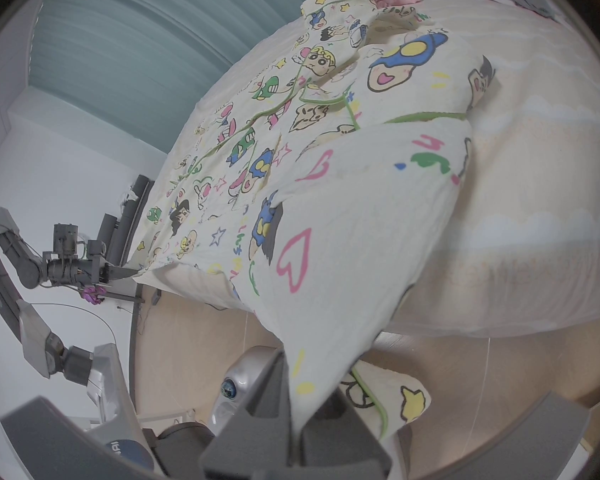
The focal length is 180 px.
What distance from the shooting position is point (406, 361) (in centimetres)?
36.3

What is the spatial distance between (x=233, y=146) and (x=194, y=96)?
1847mm

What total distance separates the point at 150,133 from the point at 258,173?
2626mm

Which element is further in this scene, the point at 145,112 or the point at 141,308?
the point at 141,308

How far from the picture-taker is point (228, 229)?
225 millimetres

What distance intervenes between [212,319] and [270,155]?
0.913m

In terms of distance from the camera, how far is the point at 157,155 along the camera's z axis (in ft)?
6.518

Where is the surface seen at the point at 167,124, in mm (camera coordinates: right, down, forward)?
(-1491, -1355, 1602)

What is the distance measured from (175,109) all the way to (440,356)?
258.2 cm

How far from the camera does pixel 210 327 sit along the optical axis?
828mm

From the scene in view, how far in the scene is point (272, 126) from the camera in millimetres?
247

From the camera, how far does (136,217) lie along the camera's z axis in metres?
1.761

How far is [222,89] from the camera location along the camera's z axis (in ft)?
2.079

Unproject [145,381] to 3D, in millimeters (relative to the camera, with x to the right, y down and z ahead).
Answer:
(-1573, 1429, 1159)

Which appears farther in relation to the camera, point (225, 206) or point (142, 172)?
point (142, 172)

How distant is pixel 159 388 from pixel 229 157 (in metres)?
1.842

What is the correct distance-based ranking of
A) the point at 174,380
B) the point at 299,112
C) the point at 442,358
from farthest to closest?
the point at 174,380 → the point at 442,358 → the point at 299,112

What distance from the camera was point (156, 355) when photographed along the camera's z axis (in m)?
1.130

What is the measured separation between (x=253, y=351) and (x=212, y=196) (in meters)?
0.332

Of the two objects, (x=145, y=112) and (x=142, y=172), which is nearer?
(x=145, y=112)

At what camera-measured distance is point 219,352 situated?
2.411 feet

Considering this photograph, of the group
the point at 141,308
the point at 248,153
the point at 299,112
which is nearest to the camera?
the point at 299,112

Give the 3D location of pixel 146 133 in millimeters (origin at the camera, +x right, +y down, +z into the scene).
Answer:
(-1884, -1368, 1662)
